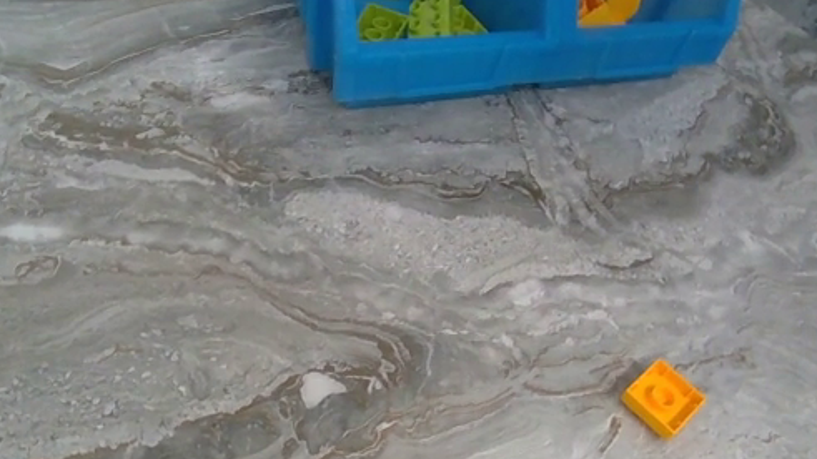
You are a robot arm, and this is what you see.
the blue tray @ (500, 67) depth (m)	0.432
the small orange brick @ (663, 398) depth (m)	0.339
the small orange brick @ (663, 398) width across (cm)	3.3
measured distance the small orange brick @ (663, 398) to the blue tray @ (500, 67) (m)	0.238
